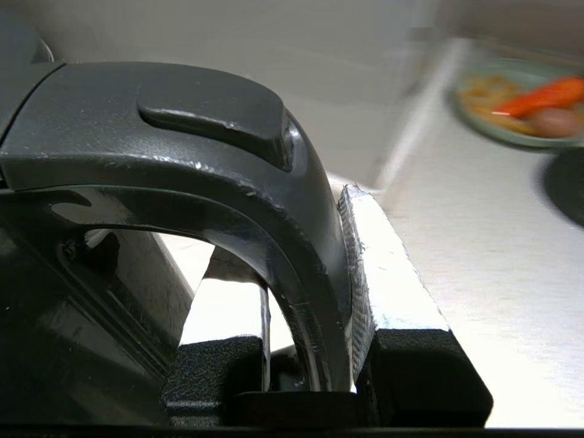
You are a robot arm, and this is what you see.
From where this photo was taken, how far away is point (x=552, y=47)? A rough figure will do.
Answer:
626 mm
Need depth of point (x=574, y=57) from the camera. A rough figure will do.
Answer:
625 mm
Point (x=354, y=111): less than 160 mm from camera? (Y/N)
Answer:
N
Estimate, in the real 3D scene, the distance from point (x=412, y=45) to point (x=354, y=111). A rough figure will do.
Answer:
72 mm
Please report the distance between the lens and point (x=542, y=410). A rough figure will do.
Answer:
348 mm
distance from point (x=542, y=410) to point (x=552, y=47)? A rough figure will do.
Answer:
536 mm
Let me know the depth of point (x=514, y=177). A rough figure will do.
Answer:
542 mm
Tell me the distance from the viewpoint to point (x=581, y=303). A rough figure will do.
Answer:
419 mm
